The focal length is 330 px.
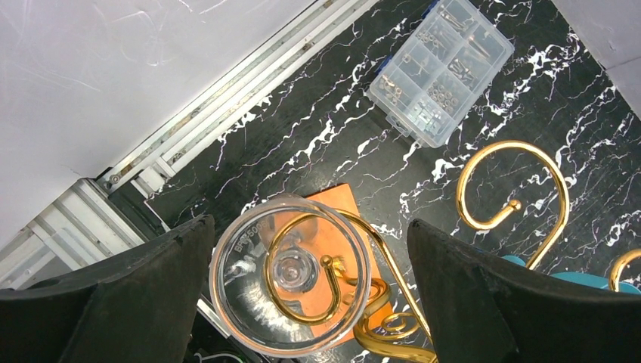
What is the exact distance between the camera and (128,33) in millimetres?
262

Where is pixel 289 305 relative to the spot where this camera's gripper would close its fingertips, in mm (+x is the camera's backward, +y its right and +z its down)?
(0, -9, 38)

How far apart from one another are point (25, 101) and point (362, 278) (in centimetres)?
27.7

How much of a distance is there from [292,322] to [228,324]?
0.095 ft

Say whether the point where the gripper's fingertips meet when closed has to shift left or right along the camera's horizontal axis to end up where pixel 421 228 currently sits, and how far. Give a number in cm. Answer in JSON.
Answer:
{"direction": "right", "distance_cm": 4.5}

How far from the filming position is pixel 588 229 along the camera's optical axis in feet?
1.82

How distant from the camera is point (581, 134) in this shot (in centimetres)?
55.3

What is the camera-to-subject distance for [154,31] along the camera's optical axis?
0.28 meters

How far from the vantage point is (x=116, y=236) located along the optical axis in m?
0.44

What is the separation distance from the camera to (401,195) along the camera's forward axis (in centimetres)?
49.9

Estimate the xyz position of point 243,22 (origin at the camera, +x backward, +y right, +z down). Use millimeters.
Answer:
(-394, -87, -197)

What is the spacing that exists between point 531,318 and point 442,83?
18.08 inches

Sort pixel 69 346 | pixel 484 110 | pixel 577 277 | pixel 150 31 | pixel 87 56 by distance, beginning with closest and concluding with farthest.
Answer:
pixel 69 346 → pixel 87 56 → pixel 150 31 → pixel 577 277 → pixel 484 110

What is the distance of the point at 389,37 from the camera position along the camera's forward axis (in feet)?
1.63

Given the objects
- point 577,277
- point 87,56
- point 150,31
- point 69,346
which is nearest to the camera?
point 69,346

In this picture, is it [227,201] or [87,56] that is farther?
[227,201]

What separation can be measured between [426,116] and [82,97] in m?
0.41

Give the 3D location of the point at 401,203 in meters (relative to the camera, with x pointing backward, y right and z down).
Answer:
(-0.499, 0.132, 0.028)

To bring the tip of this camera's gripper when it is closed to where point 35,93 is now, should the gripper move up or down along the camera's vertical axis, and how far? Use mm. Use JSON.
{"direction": "up", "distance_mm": 86}

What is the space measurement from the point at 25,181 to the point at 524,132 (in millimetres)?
681

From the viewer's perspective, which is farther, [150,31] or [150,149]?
[150,149]

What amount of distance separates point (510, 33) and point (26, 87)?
63.6cm

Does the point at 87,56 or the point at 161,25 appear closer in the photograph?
the point at 87,56

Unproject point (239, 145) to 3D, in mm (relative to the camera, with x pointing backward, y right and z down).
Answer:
(-461, -105, -55)

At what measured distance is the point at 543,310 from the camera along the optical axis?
0.06 m

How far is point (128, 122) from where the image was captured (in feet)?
1.30

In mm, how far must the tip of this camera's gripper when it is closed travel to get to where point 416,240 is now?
47
